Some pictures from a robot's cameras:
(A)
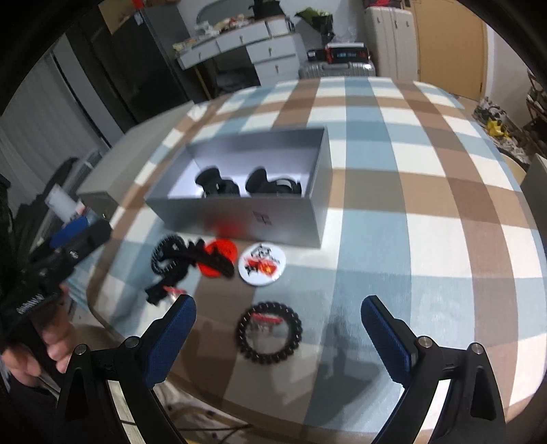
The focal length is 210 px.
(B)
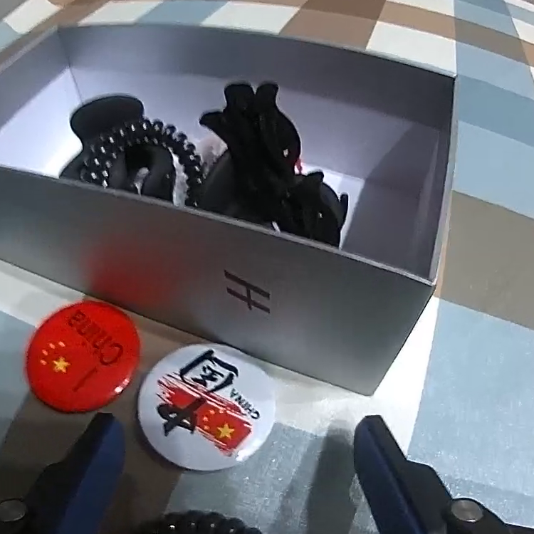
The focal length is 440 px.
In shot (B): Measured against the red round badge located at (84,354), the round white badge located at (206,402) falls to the right in the image.
